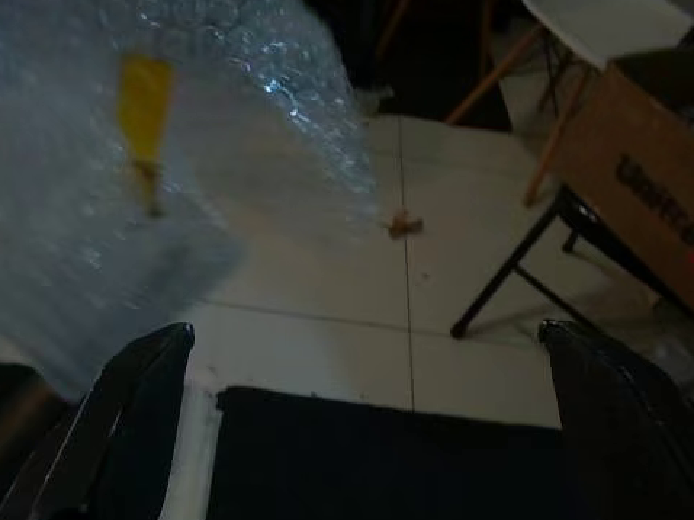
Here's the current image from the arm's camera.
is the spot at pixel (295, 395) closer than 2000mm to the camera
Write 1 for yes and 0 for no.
1
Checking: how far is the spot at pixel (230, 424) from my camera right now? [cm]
~92.2cm
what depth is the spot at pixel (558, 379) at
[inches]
~4.3in
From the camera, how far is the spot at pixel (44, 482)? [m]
~0.066m
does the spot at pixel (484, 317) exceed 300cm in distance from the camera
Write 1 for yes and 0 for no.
0
